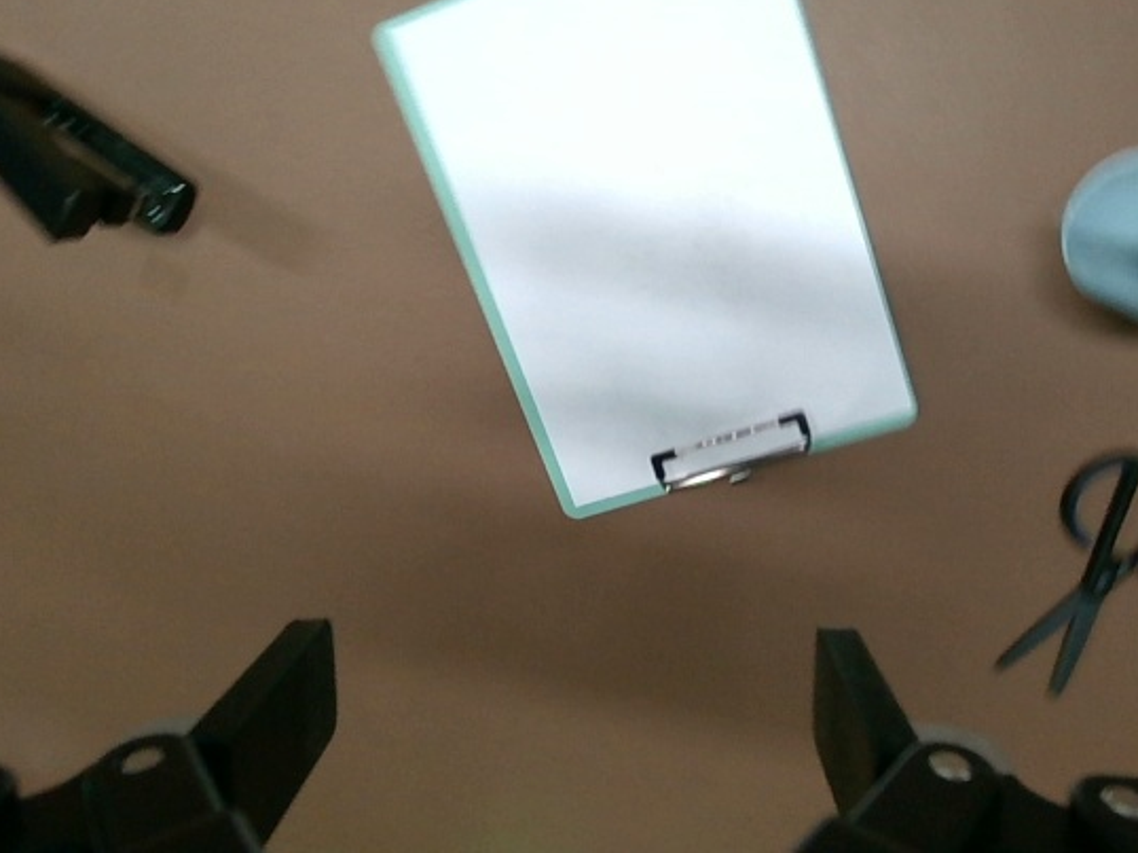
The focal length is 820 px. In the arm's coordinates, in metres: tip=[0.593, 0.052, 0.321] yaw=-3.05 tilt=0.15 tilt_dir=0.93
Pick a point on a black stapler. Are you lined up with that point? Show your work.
Black stapler: pixel (72, 170)
Going straight down, the gripper lands at: (666, 326)
Gap right in the picture ~ -0.300 m
Gap up in the picture ~ 0.095 m
Picture right, in the arm's axes = (cos(yaw), sin(yaw)) = (cos(-3.05), sin(-3.05)) = (-0.996, -0.091)
Picture up, in the arm's axes = (-sin(yaw), cos(yaw)) = (0.091, -0.996)
Move = gap right * picture right + gap up * picture up = -0.300 * (-0.996, -0.091) + 0.095 * (0.091, -0.996) = (0.307, -0.067) m
Target = tip + move = (0.593, 0.052) + (0.307, -0.067) = (0.900, -0.015) m
Length of the move = sqrt(0.307**2 + (-0.067)**2) = 0.314 m
Lined up (within 0.02 m)? 0.314 >= 0.02, so no
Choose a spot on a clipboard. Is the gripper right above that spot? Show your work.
Clipboard: pixel (614, 102)
Going straight down, the gripper lands at: (666, 326)
Gap right in the picture ~ -0.028 m
Gap up in the picture ~ 0.126 m
Picture right, in the arm's axes = (cos(yaw), sin(yaw)) = (cos(-3.05), sin(-3.05)) = (-0.996, -0.091)
Picture up, in the arm's axes = (-sin(yaw), cos(yaw)) = (0.091, -0.996)
Move = gap right * picture right + gap up * picture up = -0.028 * (-0.996, -0.091) + 0.126 * (0.091, -0.996) = (0.039, -0.123) m
Target = tip + move = (0.593, 0.052) + (0.039, -0.123) = (0.632, -0.071) m
Length of the move = sqrt(0.039**2 + (-0.123)**2) = 0.129 m
Lined up (within 0.02 m)? 0.129 >= 0.02, so no
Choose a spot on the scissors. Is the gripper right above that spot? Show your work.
Scissors: pixel (1107, 568)
Going straight down, the gripper lands at: (666, 326)
Gap right in the picture ~ 0.265 m
Gap up in the picture ~ -0.146 m
Picture right, in the arm's axes = (cos(yaw), sin(yaw)) = (cos(-3.05), sin(-3.05)) = (-0.996, -0.091)
Picture up, in the arm's axes = (-sin(yaw), cos(yaw)) = (0.091, -0.996)
Move = gap right * picture right + gap up * picture up = 0.265 * (-0.996, -0.091) + (-0.146) * (0.091, -0.996) = (-0.277, 0.121) m
Target = tip + move = (0.593, 0.052) + (-0.277, 0.121) = (0.316, 0.173) m
Length of the move = sqrt((-0.277)**2 + 0.121**2) = 0.302 m
Lined up (within 0.02 m)? 0.302 >= 0.02, so no
